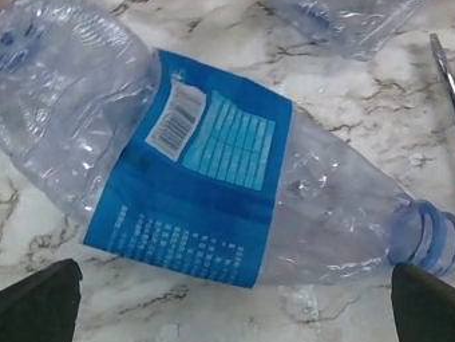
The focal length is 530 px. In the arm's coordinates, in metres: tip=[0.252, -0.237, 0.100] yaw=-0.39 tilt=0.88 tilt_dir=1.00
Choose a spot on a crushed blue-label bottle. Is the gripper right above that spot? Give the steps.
Crushed blue-label bottle: at (188, 201)
Going straight down, the gripper lands at: (215, 258)
Offset right in the picture ≈ -0.009 m
Offset up in the picture ≈ 0.020 m
Picture right, in the arm's axes = (cos(yaw), sin(yaw)) = (cos(-0.39), sin(-0.39)) = (0.925, -0.380)
Picture up, in the arm's axes = (-sin(yaw), cos(yaw)) = (0.380, 0.925)
Move = offset right × picture right + offset up × picture up = -0.009 × (0.925, -0.380) + 0.020 × (0.380, 0.925) = (-0.001, 0.022) m
Goal = tip + move = (0.252, -0.237) + (-0.001, 0.022) = (0.251, -0.215) m
Distance to move = √((-0.001)² + 0.022²) = 0.022 m
Lined up (within 0.02 m)? 0.022 ≥ 0.02, so no
